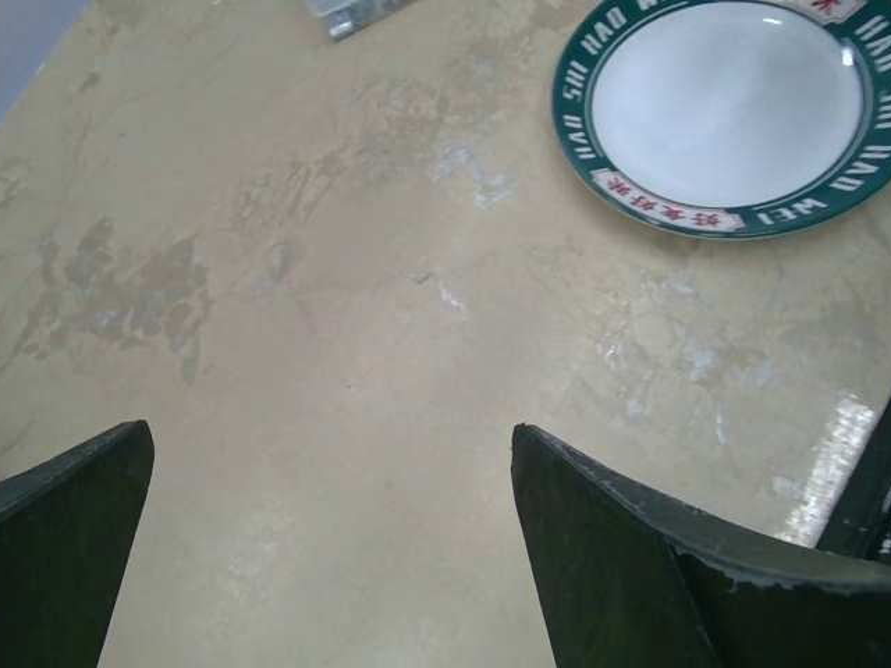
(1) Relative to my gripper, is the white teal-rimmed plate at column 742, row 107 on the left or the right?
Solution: right
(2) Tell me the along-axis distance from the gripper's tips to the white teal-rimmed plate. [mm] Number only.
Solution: 276
